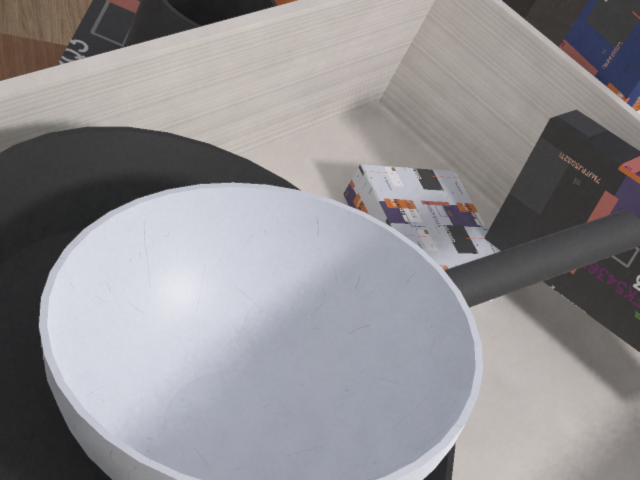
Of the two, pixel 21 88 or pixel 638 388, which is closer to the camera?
pixel 21 88

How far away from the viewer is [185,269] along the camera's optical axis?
1.831 ft

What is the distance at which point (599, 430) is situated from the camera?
2.417 ft

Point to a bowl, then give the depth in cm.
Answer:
(256, 341), 56.6 cm

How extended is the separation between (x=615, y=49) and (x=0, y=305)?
433 millimetres

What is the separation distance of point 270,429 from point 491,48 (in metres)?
0.380

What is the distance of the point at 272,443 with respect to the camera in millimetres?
527

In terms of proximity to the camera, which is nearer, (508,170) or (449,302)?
(449,302)

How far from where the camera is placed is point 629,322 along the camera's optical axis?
734mm

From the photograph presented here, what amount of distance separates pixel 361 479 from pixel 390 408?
0.126 ft

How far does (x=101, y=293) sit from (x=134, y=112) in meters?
0.148

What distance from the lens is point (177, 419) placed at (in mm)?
529

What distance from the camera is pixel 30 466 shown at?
0.488 metres

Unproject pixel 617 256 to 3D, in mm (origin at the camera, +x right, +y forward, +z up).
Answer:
(173, 729, -10)

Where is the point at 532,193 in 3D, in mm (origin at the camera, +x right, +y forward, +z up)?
(128, 752, 28)

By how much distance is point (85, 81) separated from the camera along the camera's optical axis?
23.34 inches

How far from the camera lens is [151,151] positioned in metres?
0.586

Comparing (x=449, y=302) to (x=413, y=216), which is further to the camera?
(x=413, y=216)
